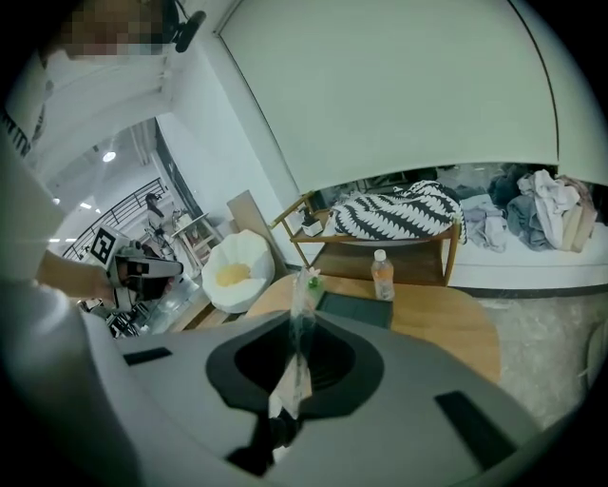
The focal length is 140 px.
Give me the range from the camera to the spot at column 197, row 126. I need it in m. No need to be exact. Format: JSON

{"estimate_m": 1.08}

What is the depth value of the spot at column 187, row 253? I need it in m. No need to be exact. Format: JSON

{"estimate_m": 1.76}

Please tell me the depth of the spot at column 374, row 219 as seen from the camera. I need it in m. No need to be exact. Format: JSON

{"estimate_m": 0.40}

In terms of distance to the camera, which is greater: the spot at column 215, row 238 or the spot at column 256, row 177? Format: JSON

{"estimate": "spot at column 215, row 238"}

The spot at column 344, row 265 or the spot at column 193, row 288, farther from camera? Format: JSON

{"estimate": "spot at column 193, row 288"}

